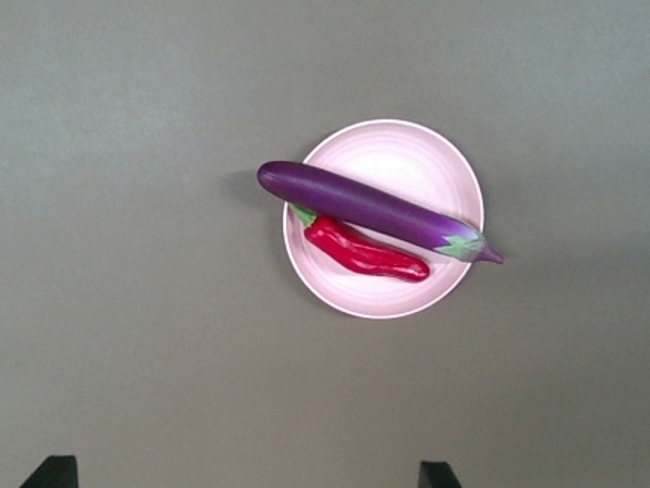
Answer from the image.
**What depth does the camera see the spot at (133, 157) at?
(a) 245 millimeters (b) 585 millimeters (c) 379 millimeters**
(b)

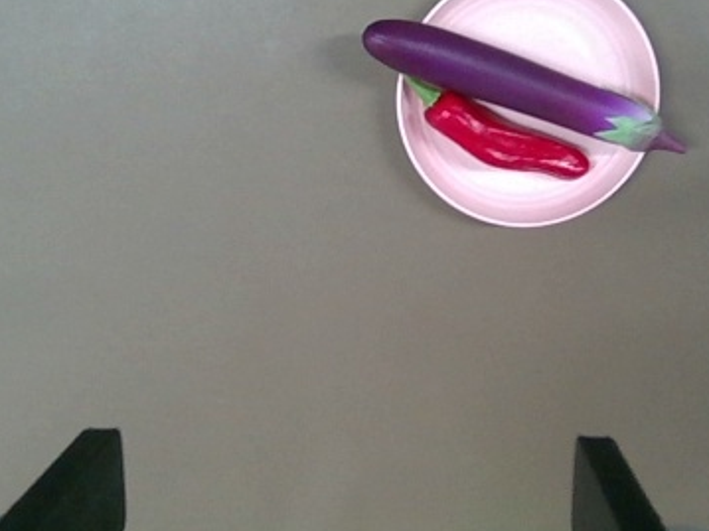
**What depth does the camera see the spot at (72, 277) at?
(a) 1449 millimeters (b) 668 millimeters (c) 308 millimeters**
(b)

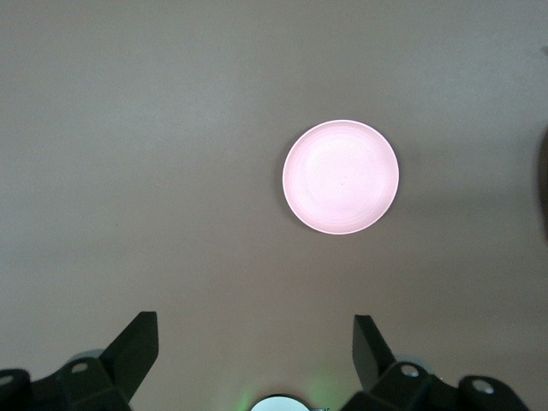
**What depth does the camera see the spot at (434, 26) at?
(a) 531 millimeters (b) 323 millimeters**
(a)

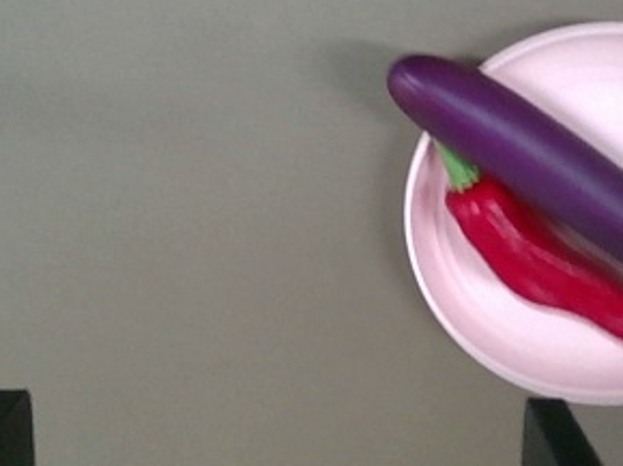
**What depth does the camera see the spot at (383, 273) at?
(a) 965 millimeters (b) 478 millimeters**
(b)

